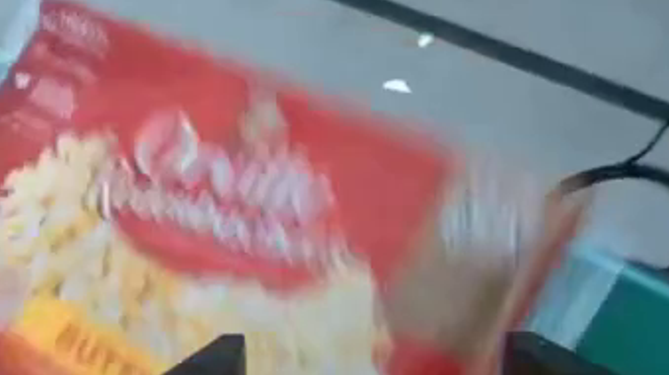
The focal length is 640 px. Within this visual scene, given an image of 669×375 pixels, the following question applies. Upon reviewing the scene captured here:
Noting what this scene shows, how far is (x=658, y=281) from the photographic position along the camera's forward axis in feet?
0.49

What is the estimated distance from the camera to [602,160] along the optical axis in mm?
1407

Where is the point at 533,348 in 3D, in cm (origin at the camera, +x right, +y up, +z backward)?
(3.0, -2.5, -9.7)

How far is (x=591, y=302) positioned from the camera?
0.15 m

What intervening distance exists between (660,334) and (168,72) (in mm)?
138

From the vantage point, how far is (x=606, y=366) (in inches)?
6.46

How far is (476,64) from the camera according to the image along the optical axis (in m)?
1.56

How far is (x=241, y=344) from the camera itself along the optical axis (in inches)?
3.94

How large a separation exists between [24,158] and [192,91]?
47mm

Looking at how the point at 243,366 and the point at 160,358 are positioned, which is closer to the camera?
the point at 243,366

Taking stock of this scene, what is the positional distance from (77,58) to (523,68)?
1502 millimetres

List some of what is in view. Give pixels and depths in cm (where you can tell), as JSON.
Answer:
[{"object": "top bag", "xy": [210, 265]}, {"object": "floor", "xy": [664, 204], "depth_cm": 135.3}]

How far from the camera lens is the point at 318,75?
151.6 cm

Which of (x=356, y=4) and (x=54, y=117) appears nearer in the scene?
(x=54, y=117)

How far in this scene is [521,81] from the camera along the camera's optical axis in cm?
153.3

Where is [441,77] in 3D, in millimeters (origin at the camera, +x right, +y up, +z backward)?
(245, 250, -1529)

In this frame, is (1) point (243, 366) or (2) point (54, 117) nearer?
(1) point (243, 366)
